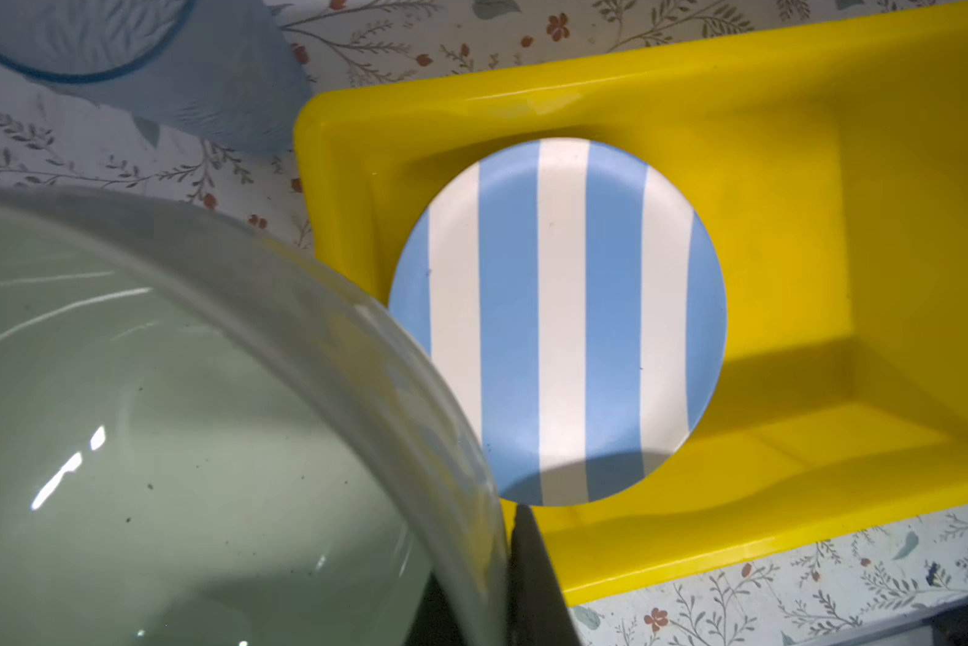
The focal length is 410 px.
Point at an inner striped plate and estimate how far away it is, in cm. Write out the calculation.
Location: (559, 291)
Edge pixels: (481, 161), (663, 460)
Apparent size = √((663 - 481)² + (460 - 161)²) = 350 px
Physical size ≈ 19.9 cm
Distance = focal length · physical size / apparent size = 410 · 19.9 / 350 = 23.3 cm
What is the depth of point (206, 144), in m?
0.262
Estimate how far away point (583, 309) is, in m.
0.248
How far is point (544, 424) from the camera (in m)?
0.250
